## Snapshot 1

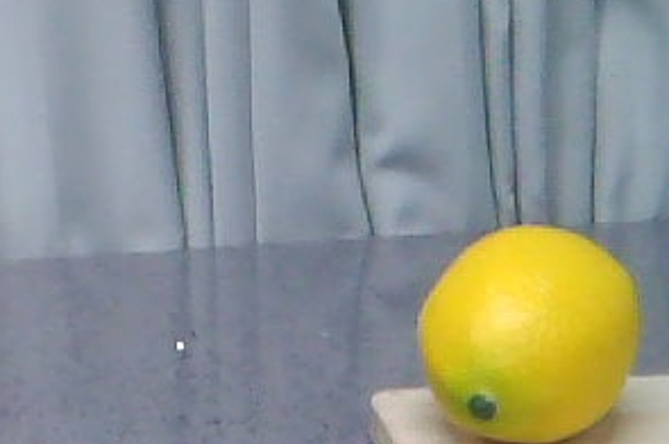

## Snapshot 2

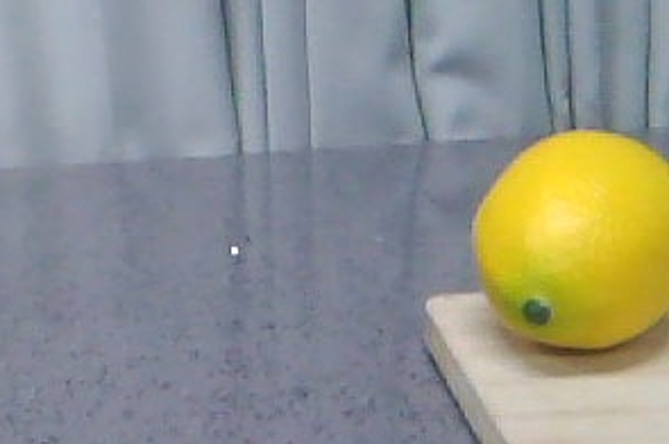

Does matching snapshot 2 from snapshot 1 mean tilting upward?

no

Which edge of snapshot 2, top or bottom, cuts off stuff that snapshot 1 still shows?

top

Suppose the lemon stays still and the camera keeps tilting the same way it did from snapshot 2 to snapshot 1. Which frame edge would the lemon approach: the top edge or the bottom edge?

the bottom edge

